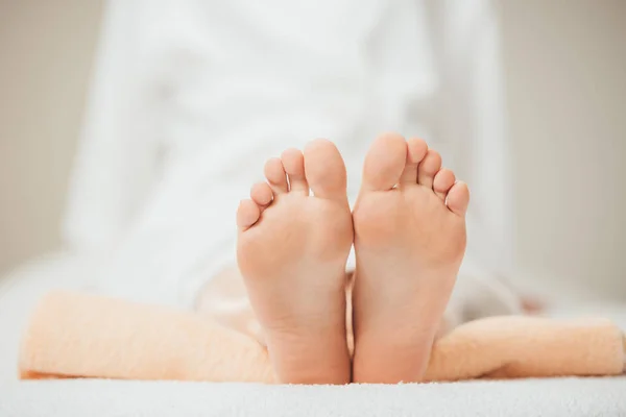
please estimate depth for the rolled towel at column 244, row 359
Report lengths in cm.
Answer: 97.5 centimeters
